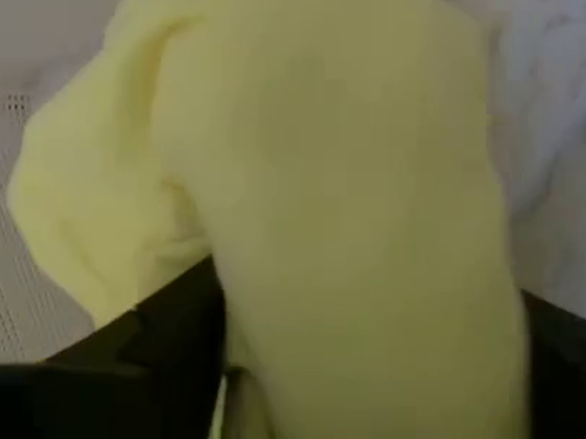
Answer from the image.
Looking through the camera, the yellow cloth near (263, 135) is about 7 cm away.
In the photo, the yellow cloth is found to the left of the gripper.
